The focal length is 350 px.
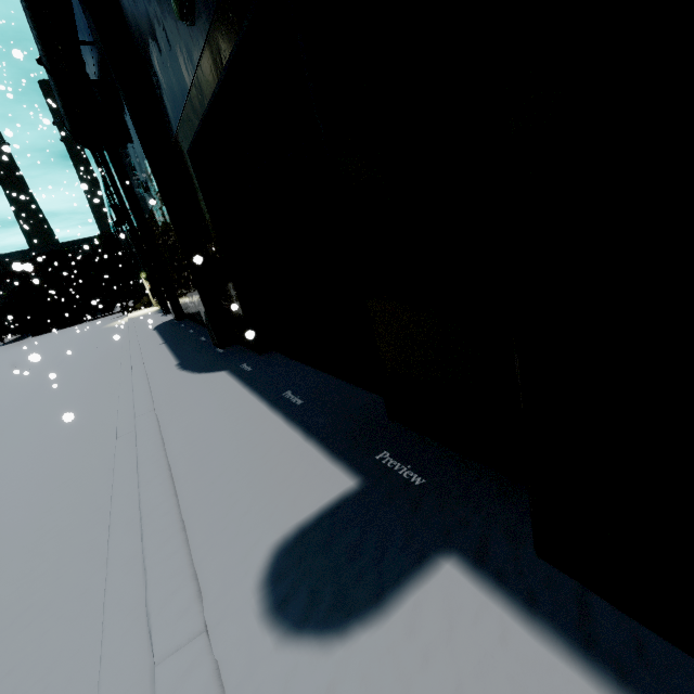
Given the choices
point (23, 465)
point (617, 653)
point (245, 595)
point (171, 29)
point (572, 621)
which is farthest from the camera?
point (23, 465)

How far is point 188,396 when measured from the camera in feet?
22.3

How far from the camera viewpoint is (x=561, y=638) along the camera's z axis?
1821 mm

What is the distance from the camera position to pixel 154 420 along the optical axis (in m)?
5.96

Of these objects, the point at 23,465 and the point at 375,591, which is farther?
the point at 23,465

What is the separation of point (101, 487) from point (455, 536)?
493 centimetres

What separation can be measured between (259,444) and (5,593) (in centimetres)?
276

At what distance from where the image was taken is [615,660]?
1688mm

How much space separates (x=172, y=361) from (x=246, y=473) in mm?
7183

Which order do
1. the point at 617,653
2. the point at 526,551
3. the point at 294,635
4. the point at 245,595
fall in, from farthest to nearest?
the point at 245,595
the point at 526,551
the point at 294,635
the point at 617,653

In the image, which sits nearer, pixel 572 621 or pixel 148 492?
pixel 572 621

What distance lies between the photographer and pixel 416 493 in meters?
3.00

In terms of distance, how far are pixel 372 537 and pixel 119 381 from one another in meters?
10.4

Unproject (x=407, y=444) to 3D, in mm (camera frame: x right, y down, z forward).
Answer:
(640, 1031, 3688)

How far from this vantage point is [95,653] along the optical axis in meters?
2.65

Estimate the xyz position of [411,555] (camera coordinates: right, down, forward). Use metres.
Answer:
(0.46, 1.49, 2.47)

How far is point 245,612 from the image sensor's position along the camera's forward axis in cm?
238

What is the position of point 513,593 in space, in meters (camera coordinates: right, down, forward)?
(1.00, 1.48, 2.08)

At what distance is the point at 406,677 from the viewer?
1.83 m

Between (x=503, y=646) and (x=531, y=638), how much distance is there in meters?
0.16

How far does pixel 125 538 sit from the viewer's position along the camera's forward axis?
3.67 meters

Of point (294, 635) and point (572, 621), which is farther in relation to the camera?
point (294, 635)

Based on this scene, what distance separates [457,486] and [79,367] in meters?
16.3
